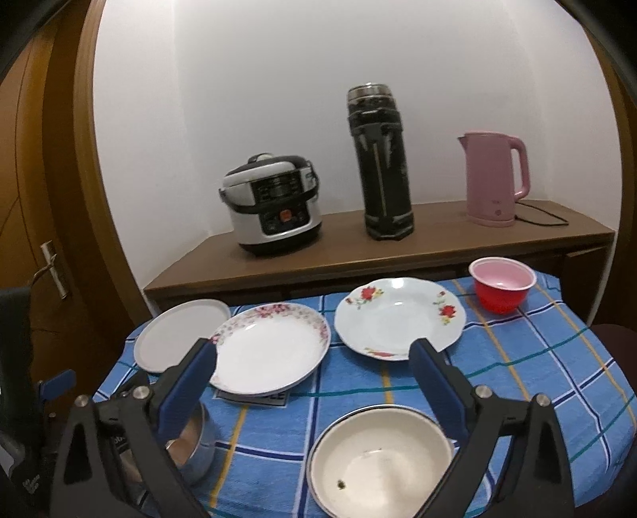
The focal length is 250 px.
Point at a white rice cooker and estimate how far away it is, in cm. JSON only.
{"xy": [270, 195], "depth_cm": 46.6}
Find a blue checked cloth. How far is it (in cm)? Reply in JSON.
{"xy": [273, 482], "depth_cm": 15.8}
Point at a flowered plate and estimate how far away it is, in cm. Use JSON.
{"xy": [383, 315], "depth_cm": 34.5}
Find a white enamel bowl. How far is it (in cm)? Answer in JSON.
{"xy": [379, 461], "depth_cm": 16.4}
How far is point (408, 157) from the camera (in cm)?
68.4
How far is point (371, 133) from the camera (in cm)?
39.2
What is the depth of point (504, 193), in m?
0.425
